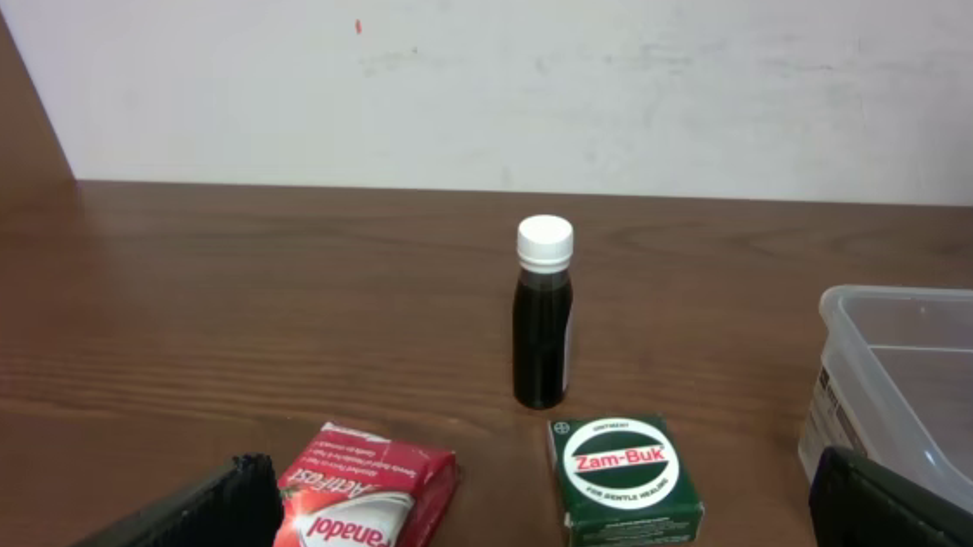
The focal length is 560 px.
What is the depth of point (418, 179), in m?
0.623
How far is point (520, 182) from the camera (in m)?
0.617
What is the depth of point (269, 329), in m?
0.410
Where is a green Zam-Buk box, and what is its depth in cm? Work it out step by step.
Location: (634, 506)
Edge pixels: (558, 488), (686, 475)
Apparent size = √((686 − 558)² + (488 − 475)²) = 129 px
Real size ≈ 6.2 cm
Depth = focal length × real size ÷ apparent size = 560 × 6.2 ÷ 129 = 26.9 cm
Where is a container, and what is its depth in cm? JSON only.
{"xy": [949, 362], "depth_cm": 28.5}
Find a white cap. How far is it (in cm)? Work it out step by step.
Location: (546, 234)
Edge pixels: (545, 215), (545, 272)
Apparent size = 272 − 215 = 57 px
Real size ≈ 3.1 cm
Depth = focal length × real size ÷ apparent size = 560 × 3.1 ÷ 57 = 30.5 cm
